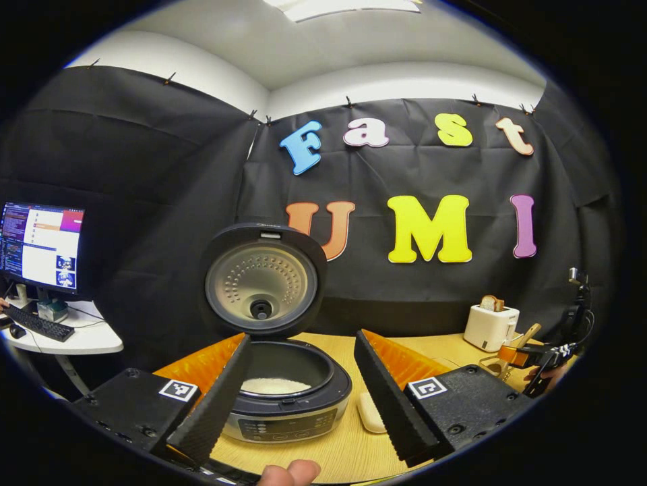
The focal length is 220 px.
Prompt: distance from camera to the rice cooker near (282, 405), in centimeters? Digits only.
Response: 17.0

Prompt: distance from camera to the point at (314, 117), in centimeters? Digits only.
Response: 100.5

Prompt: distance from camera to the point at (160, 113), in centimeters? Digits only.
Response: 56.3

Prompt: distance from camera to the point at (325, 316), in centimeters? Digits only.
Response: 81.4

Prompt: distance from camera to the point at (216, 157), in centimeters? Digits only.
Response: 88.9

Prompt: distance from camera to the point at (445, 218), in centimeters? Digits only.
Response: 70.8

